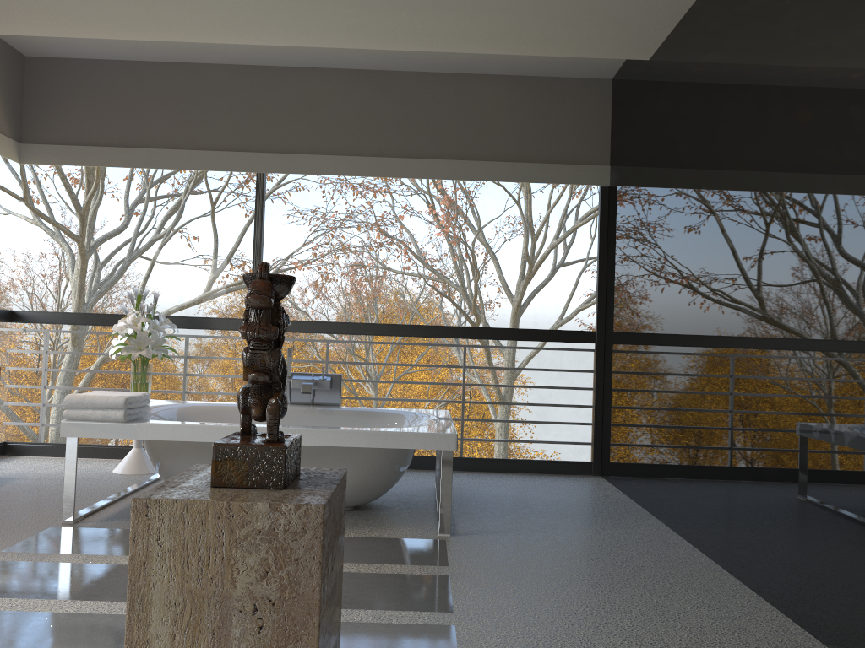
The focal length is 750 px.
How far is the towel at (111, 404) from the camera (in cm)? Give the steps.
Endpoints: (63, 406), (149, 406)
Actual size: about 43.7 cm
Size in pixels = 149 - 63 = 86 px
Depth = focal length * actual size / size in pixels = 750 * 43.7 / 86 = 381.1 cm
